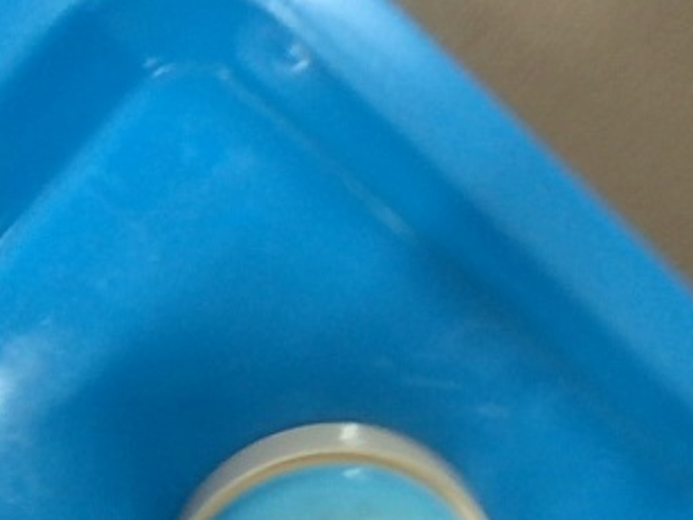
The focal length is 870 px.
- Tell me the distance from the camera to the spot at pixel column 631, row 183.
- 170 mm
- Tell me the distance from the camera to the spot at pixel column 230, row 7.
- 137 mm
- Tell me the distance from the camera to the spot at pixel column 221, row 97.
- 160 mm
